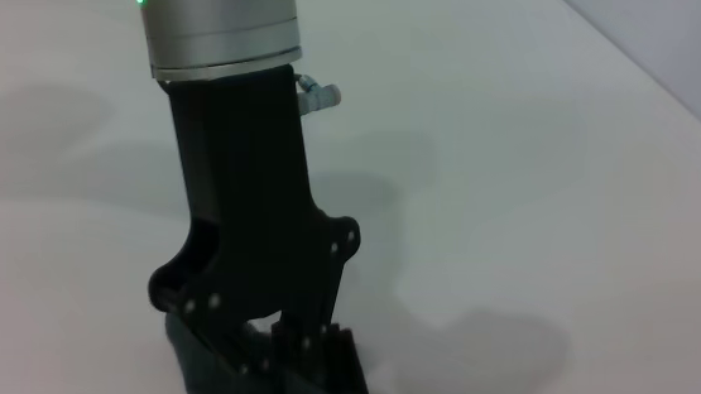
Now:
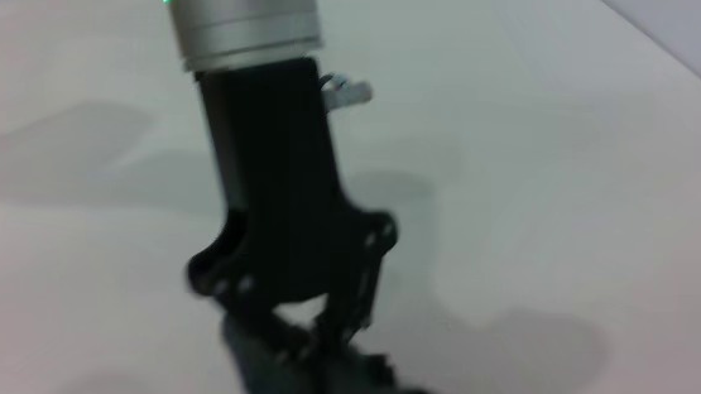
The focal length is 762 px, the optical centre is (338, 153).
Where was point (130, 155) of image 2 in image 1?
[75, 138]
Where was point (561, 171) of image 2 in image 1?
[525, 176]
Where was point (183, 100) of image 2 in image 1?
[135, 81]
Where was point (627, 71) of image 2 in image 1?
[592, 76]
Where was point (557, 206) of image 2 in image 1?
[521, 212]
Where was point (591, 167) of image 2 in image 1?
[555, 173]
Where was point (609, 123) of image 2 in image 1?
[574, 128]
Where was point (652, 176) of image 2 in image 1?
[615, 185]
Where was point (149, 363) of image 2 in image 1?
[87, 365]
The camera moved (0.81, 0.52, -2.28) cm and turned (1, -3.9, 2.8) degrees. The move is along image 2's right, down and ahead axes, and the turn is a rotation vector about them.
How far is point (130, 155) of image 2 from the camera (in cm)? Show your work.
Same point in image 1: (75, 138)
Lens distortion: small
Corrected for the turn = (75, 138) rotated by (-1, 3.9, -2.8) degrees = (132, 163)
Parallax in y = 163 - 155 = 8 px, too small to triangulate
Depth by eye ≈ 53.8 cm
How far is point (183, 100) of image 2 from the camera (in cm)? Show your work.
Same point in image 1: (135, 81)
Lens distortion: small
Corrected for the turn = (135, 81) rotated by (-1, 3.9, -2.8) degrees = (187, 104)
Parallax in x = 187 - 183 = 4 px, too small to triangulate
Depth by eye ≈ 59.6 cm
